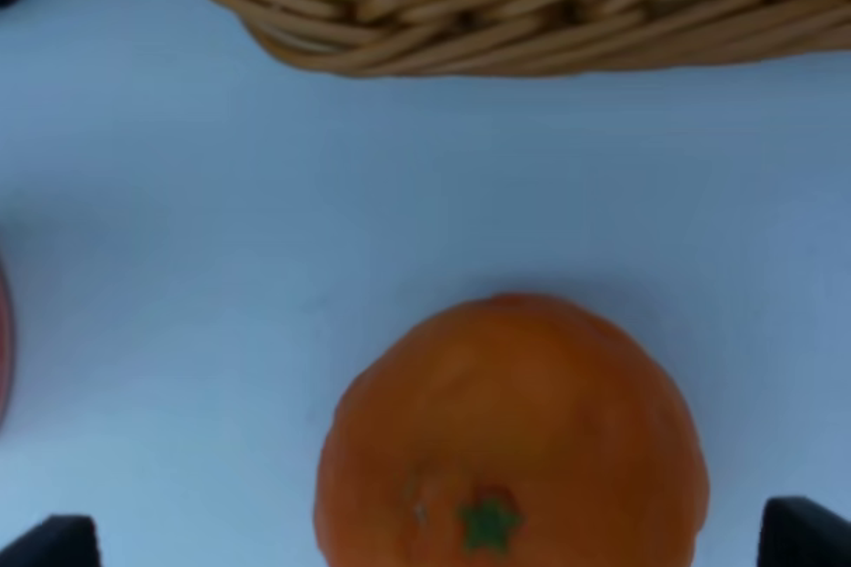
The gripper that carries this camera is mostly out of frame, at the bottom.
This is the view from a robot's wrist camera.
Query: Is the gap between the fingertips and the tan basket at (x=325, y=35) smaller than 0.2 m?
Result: Yes.
